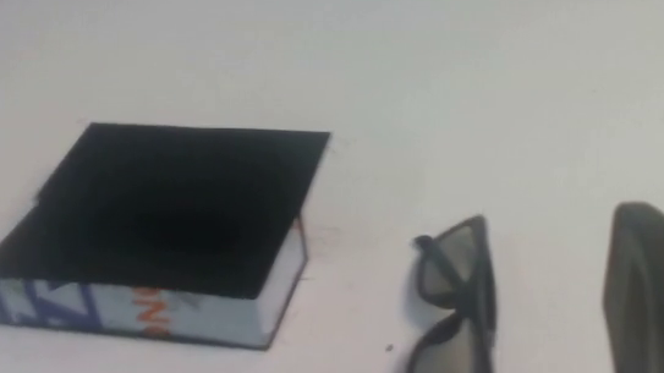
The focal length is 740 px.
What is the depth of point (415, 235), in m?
0.454
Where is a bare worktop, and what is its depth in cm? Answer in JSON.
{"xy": [552, 86], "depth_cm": 58.1}
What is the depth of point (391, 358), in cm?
37.7
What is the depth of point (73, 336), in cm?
41.4
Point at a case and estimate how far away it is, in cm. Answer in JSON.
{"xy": [170, 225], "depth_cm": 41.7}
